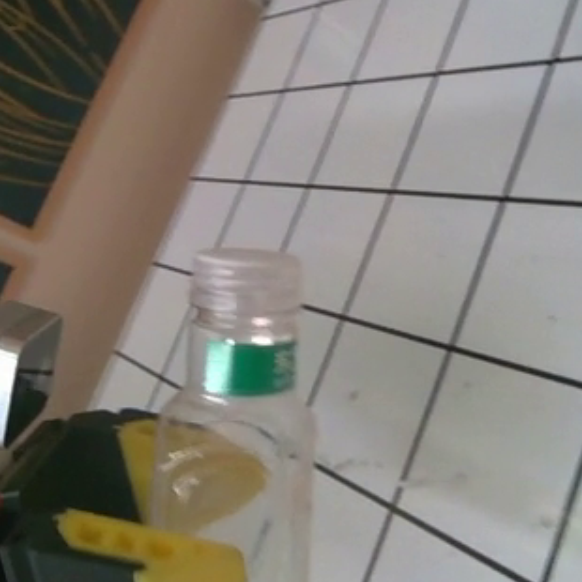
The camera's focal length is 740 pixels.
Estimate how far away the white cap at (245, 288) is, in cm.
25.4
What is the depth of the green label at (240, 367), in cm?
25.8
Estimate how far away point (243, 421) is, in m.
0.260
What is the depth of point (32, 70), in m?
0.786
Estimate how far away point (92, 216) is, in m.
0.827
